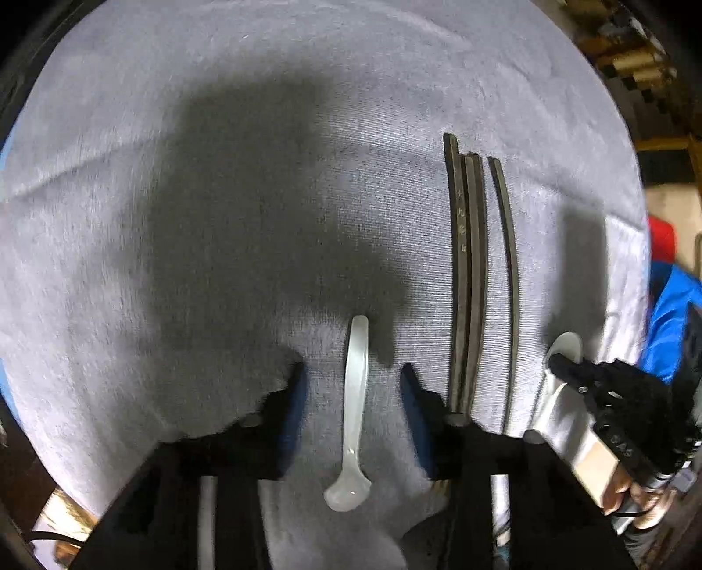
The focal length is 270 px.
Check: the white spoon near (356, 407) nearer than 0.17 metres to camera? Reply YES or NO. YES
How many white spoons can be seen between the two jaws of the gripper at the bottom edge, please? There is one white spoon between the jaws.
distance from camera to the grey cloth near (219, 219)? Somewhere near 0.104 metres.
Which is at less depth: the chopsticks near (472, 280) or the surface at (331, 81)? That's the surface at (331, 81).
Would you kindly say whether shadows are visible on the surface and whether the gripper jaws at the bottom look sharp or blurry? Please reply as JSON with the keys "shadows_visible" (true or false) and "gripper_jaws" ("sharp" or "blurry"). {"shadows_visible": true, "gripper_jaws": "blurry"}
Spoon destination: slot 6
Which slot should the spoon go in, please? Slot 6
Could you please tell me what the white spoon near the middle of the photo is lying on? A grey cloth
Can you estimate how far the chopsticks near (472, 280) is from the white spoon near (356, 407)? I get 0.094 metres.
